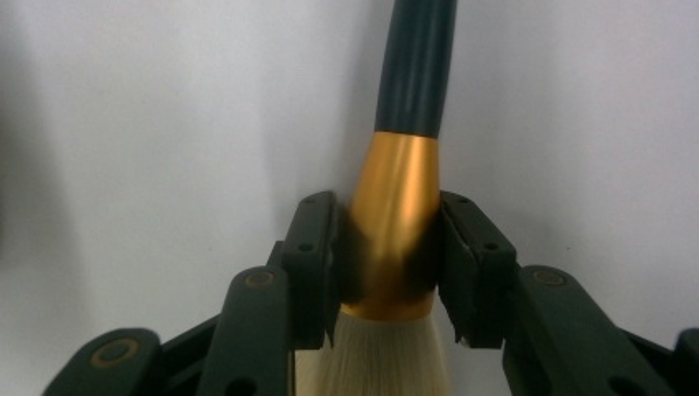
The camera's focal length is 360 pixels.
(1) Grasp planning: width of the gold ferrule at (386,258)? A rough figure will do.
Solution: 2 cm
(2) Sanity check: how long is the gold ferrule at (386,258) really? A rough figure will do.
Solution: 4 cm
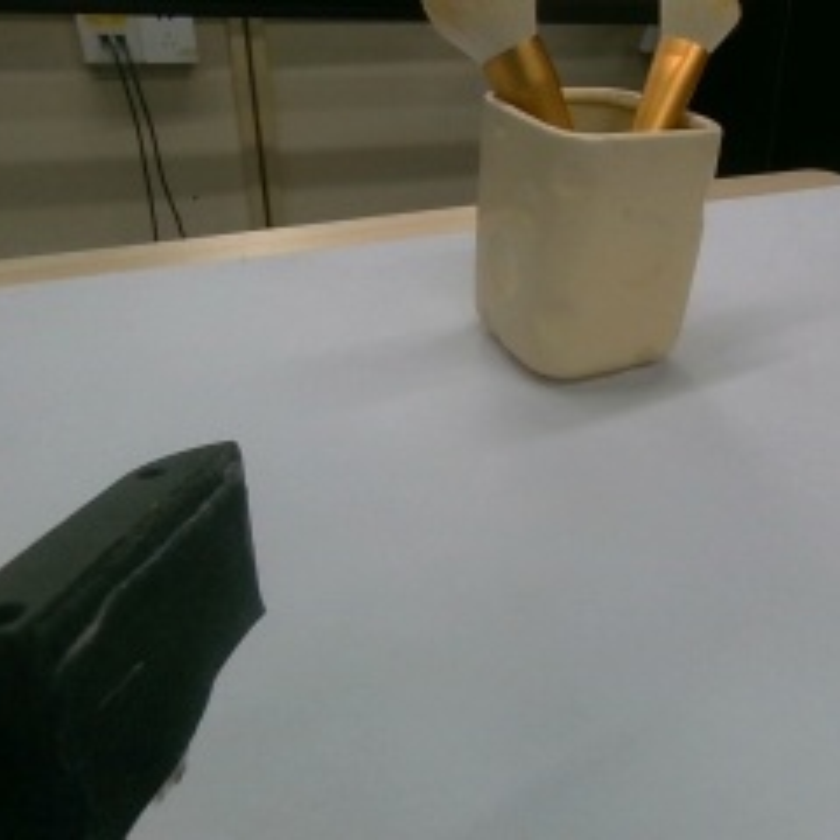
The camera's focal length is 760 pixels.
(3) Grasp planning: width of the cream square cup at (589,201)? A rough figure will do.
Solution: 10 cm
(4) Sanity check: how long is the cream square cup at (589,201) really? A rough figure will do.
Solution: 14 cm
